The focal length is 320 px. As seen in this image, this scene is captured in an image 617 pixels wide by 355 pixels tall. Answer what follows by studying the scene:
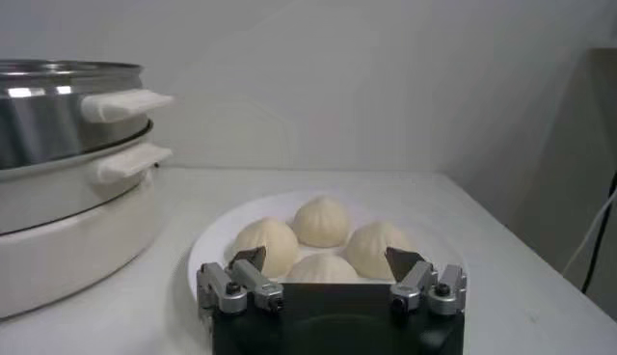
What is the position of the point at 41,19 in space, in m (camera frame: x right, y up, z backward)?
(-0.485, 0.285, -0.563)

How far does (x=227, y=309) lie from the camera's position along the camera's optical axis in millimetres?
139

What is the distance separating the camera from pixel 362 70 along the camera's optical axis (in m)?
0.605

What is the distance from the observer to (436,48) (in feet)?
1.943

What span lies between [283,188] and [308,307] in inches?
18.74

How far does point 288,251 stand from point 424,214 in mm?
294

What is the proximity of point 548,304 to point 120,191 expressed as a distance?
0.493 m

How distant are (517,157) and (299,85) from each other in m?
0.495

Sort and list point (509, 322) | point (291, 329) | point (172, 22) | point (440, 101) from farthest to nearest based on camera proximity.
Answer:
point (440, 101), point (172, 22), point (509, 322), point (291, 329)

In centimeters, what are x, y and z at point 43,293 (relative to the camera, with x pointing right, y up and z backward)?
(-25.4, -10.8, -29.6)

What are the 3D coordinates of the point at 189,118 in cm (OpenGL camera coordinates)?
(-24.7, 12.2, -63.5)

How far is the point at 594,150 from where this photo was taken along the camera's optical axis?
0.677 meters

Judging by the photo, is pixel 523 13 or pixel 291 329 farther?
pixel 523 13

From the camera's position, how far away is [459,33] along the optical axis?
0.582 m

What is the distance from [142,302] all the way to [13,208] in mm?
146

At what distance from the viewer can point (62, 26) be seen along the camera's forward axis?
567mm

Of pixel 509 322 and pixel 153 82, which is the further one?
pixel 153 82

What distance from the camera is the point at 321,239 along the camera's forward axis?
1.306 ft

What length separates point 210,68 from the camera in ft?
1.963

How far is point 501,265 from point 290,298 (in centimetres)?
37.3

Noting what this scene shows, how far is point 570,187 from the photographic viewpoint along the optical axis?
71.1cm

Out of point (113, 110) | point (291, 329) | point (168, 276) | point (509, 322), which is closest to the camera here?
point (291, 329)

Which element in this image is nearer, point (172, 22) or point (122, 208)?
point (122, 208)
